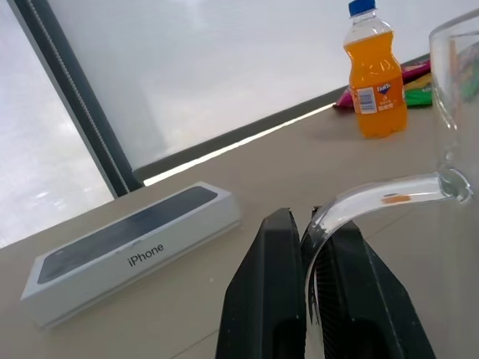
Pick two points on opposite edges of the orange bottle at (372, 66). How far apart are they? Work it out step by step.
True size: about 5.1 cm
Endpoints: (352, 69), (397, 63)
Size in pixels = sqrt((397 - 352)^2 + (69 - 63)^2) = 45 px
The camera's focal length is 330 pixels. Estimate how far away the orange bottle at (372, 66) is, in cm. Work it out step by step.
Distance from the camera = focal length * true size / size in pixels = 330 * 5.1 / 45 = 37.4 cm
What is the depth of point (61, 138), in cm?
64.7
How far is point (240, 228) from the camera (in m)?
0.301
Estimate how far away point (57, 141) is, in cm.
64.5
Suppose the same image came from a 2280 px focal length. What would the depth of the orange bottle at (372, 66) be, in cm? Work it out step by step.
Distance from the camera = focal length * true size / size in pixels = 2280 * 5.1 / 45 = 258.4 cm
